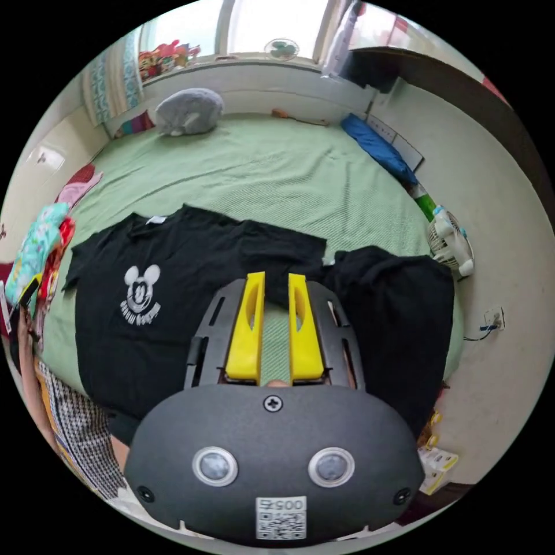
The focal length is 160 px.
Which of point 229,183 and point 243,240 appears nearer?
point 243,240

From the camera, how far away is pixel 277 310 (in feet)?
0.97

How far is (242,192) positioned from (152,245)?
0.27 metres

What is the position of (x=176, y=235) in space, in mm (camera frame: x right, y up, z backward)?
(-240, 106, -324)

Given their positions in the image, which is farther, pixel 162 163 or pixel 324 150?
pixel 324 150

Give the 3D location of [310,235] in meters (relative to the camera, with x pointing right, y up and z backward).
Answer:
(0.073, 0.107, -0.360)

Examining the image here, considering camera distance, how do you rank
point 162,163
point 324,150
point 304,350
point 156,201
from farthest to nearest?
point 324,150 > point 162,163 > point 156,201 > point 304,350

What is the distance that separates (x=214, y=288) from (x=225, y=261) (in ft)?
0.20

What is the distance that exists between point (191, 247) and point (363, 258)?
33.3cm

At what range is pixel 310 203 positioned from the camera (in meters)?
0.41

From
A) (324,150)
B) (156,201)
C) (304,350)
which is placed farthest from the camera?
(324,150)

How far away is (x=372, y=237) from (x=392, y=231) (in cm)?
10.8

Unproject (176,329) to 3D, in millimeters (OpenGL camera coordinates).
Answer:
(-197, -92, -265)

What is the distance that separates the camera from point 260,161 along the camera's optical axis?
473mm

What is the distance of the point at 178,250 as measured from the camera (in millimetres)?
317

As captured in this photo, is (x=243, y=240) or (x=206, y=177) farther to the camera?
(x=206, y=177)

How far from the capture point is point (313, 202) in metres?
0.41

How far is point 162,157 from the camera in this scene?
0.45 meters

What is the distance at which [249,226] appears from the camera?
347 millimetres

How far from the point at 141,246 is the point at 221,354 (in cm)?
40.9

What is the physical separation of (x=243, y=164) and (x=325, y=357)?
0.60 m

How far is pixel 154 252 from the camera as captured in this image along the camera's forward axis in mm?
306

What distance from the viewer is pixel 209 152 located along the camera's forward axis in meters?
0.48
